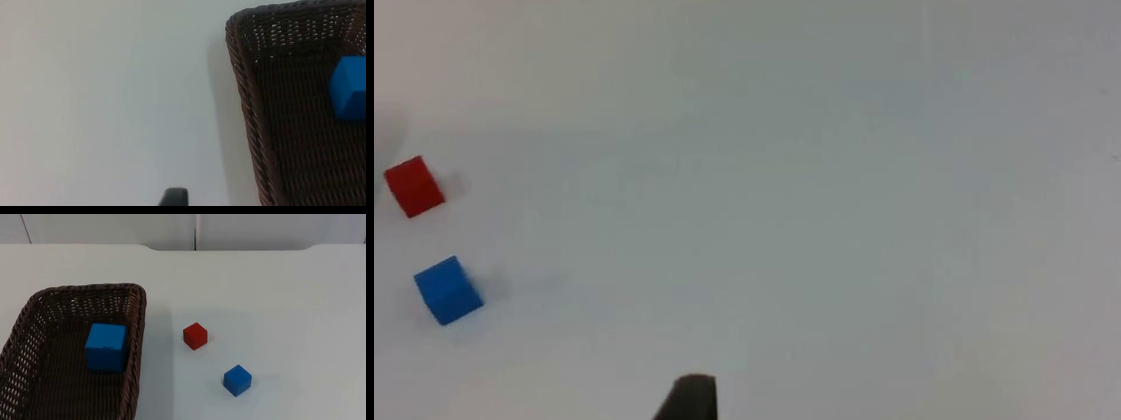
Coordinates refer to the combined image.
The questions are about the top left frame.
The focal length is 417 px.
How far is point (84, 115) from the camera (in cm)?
49.5
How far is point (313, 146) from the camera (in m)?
0.45
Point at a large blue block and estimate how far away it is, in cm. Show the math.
Position in the image: (362, 86)
Endpoints: (364, 56), (364, 120)
Size in pixels = 120 - 56 = 64 px
Physical size: about 6.9 cm
Depth = focal length * physical size / size in pixels = 417 * 6.9 / 64 = 45.0 cm
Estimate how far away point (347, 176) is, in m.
0.42
